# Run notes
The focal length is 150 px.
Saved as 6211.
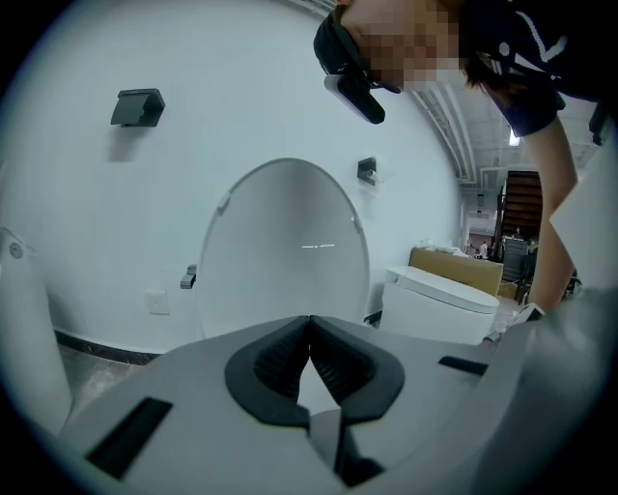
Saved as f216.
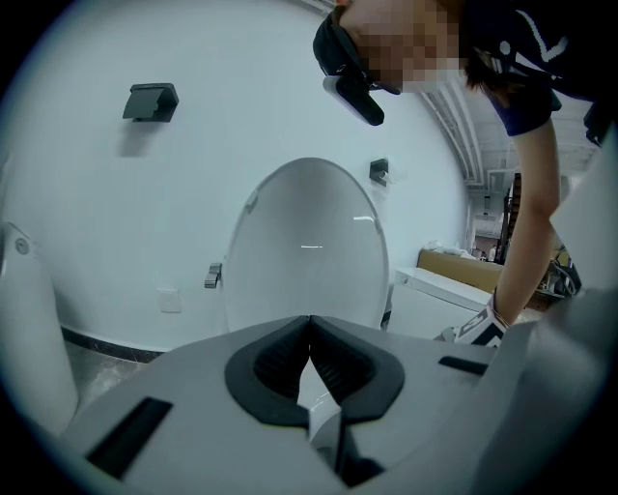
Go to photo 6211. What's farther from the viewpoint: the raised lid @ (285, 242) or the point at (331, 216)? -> the point at (331, 216)
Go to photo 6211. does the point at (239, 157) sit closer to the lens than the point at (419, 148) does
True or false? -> true
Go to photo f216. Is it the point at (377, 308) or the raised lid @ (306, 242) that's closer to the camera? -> the raised lid @ (306, 242)
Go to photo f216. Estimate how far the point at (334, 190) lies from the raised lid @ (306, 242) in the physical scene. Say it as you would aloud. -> one hundred thirty millimetres
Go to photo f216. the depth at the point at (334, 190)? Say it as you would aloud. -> three hundred two millimetres
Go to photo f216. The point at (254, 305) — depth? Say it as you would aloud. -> two hundred twenty-one millimetres
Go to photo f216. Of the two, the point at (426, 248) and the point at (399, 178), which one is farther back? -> the point at (426, 248)
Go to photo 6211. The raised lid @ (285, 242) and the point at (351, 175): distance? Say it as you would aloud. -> six hundred fifty-nine millimetres
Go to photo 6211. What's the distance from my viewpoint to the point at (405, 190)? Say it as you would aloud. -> one thousand four millimetres
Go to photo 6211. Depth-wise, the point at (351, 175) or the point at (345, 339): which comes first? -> the point at (345, 339)
